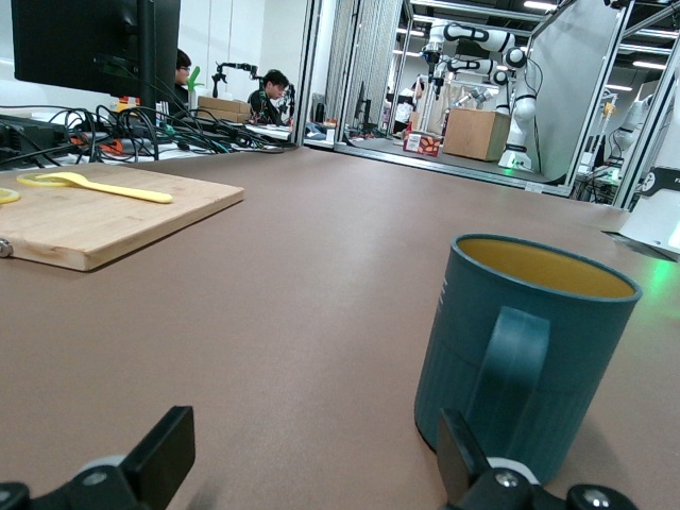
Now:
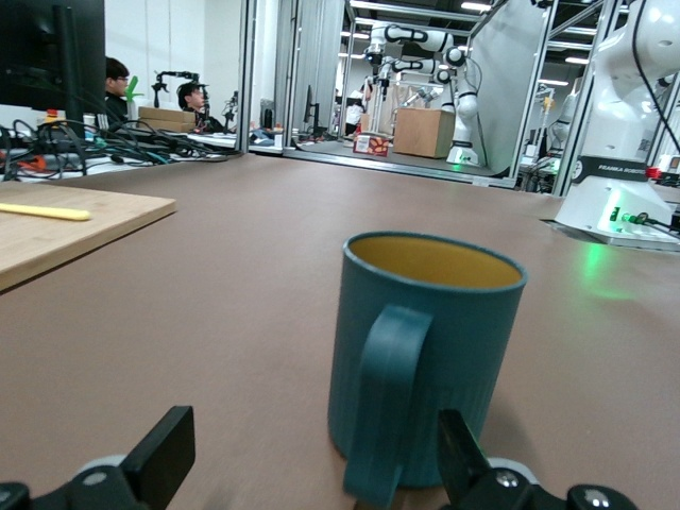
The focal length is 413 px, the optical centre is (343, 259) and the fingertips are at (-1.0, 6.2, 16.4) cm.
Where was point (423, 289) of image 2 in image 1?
[546, 294]
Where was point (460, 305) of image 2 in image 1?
[580, 313]
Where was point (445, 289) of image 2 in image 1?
[567, 296]
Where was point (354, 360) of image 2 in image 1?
[460, 358]
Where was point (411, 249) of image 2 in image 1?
[511, 253]
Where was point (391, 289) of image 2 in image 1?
[508, 291]
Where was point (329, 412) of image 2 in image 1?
[419, 407]
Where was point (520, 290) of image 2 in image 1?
[633, 304]
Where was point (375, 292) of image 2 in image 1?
[490, 293]
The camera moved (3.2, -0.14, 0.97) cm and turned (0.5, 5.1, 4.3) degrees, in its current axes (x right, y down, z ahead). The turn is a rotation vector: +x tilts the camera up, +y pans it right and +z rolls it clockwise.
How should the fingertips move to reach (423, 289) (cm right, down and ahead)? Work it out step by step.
Same point in image 1: (546, 294)
Lens distortion: small
Corrected for the turn = (546, 294) rotated by (-0.5, -5.1, -4.3) degrees = (504, 283)
Shift in x = 504 - 423 = 81 px
Pixels from centre = 504 - 343 = 161 px
Depth = (focal length * move right - pixels from centre * move ahead) / shift = (413 * 3.2 - 161 * 0.97) / 81 = (1321.6 - 156.17) / 81 = 1165.43 / 81 = 14.4 cm
Right of the camera = (x - centre x) * depth / focal length = (423 - 343) * 14.4 / 413 = 2.8 cm
Down from the camera = (y - centre y) * depth / focal length = (289 - 259) * 14.4 / 413 = 1.0 cm
Offset = (right, down, depth) - fingertips = (2.8, 1.0, 14.4) - (-1.0, 6.2, 16.4) = (3.8, -5.2, -2.0) cm
Is that point where the fingertips would close? no
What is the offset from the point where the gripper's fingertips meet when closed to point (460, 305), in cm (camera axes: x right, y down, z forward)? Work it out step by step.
Same point in image 1: (580, 313)
Lens distortion: small
Corrected for the turn = (580, 313) rotated by (-0.5, -5.1, -4.3) degrees = (537, 298)
Shift in x = 537 - 460 = 77 px
Pixels from centre = 537 - 343 = 194 px
Depth = (focal length * move right - pixels from centre * move ahead) / shift = (413 * 3.2 - 194 * 0.97) / 77 = (1321.6 - 188.18) / 77 = 1133.42 / 77 = 14.7 cm
Right of the camera = (x - centre x) * depth / focal length = (460 - 343) * 14.7 / 413 = 4.2 cm
Down from the camera = (y - centre y) * depth / focal length = (305 - 259) * 14.7 / 413 = 1.6 cm
Offset = (right, down, depth) - fingertips = (4.2, 1.6, 14.7) - (-1.0, 6.2, 16.4) = (5.2, -4.6, -1.7) cm
Is that point where the fingertips would close? no
